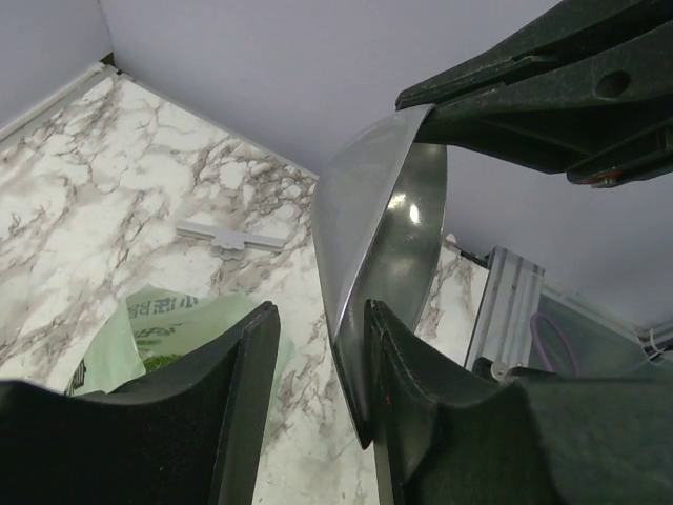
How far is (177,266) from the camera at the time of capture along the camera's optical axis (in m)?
0.544

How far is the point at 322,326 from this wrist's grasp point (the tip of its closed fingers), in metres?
0.414

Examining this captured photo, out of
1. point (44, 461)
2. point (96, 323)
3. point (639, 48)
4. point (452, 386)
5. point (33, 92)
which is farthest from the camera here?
point (33, 92)

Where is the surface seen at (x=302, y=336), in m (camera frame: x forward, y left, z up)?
(0.541, 0.050, -0.102)

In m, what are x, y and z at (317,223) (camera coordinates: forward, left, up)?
(0.149, 0.008, 0.012)

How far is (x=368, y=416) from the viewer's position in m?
0.125

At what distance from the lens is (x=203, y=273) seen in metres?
0.549

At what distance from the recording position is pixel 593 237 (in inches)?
23.49

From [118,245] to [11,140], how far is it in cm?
23.0

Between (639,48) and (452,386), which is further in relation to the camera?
(639,48)

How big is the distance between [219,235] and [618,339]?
652mm

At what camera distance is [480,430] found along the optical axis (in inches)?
1.62

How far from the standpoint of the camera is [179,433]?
0.057 m

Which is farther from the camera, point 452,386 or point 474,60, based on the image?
point 474,60

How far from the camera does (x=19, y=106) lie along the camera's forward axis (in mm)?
597

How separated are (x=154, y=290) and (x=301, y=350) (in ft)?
0.932

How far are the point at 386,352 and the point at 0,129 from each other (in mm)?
716

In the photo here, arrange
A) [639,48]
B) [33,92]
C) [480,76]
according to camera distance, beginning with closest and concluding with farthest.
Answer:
[639,48]
[480,76]
[33,92]

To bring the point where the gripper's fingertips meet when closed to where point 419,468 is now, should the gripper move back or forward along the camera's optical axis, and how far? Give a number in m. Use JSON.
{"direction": "back", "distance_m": 0.088}

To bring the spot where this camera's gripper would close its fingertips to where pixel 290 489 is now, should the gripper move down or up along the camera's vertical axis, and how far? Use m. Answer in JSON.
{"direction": "down", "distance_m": 0.237}

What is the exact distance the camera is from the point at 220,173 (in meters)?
0.637

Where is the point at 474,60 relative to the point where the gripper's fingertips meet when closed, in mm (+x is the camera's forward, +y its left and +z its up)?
(7, -59, 94)

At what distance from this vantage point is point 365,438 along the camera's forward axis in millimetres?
123

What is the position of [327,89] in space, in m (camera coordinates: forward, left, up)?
(0.596, 0.019, 0.244)

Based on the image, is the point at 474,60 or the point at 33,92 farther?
the point at 33,92

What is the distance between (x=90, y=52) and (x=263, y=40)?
317mm

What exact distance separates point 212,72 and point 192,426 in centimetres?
70.3
